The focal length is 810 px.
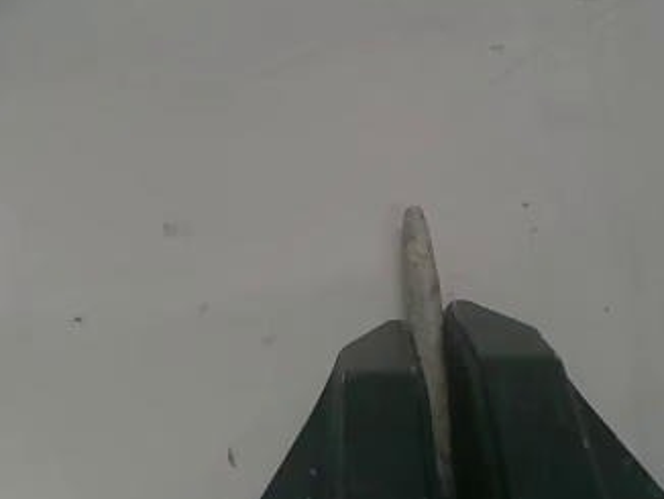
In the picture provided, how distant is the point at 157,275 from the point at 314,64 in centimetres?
3.8

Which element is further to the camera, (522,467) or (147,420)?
(147,420)

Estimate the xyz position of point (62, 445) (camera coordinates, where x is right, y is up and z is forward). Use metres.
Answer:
(-0.033, -0.024, 0.100)

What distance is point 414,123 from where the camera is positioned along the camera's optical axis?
0.367ft

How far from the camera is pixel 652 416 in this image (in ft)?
0.300

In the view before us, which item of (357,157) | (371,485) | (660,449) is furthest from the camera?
(357,157)

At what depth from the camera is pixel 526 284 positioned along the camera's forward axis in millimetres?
100

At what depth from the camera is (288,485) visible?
69 mm

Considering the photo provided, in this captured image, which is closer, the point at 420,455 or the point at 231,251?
the point at 420,455

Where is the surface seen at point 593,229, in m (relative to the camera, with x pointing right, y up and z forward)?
(0.034, 0.003, 0.102)

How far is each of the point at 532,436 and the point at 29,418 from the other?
6.5 cm

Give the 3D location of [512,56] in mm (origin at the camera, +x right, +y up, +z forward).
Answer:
(26, 28, 114)

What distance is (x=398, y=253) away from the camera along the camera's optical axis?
0.104 m

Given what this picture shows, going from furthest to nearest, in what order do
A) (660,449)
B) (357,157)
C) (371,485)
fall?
(357,157) → (660,449) → (371,485)

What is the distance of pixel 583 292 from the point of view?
9.9cm

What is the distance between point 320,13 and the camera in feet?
0.400

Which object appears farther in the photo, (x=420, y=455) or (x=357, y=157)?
(x=357, y=157)

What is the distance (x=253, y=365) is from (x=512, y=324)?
3.2 centimetres

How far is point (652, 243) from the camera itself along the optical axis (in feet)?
0.328

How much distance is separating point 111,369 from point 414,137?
0.166 feet

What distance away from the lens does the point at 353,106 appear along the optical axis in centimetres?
11.4
